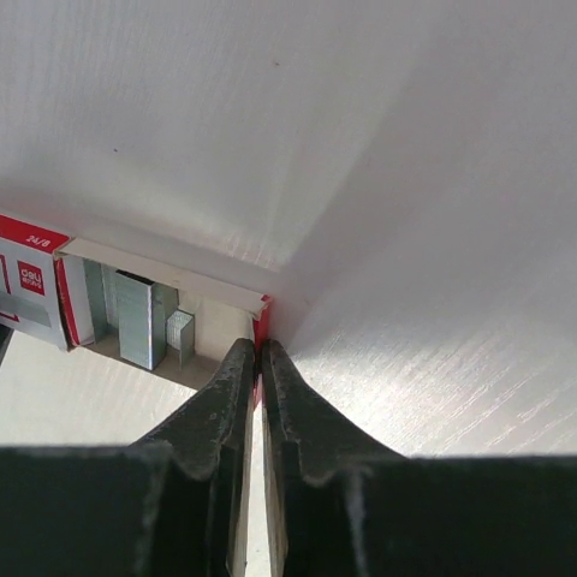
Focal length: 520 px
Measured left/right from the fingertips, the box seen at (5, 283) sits 8.1 centimeters left.
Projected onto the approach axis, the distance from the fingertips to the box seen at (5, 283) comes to 2.6 centimeters.
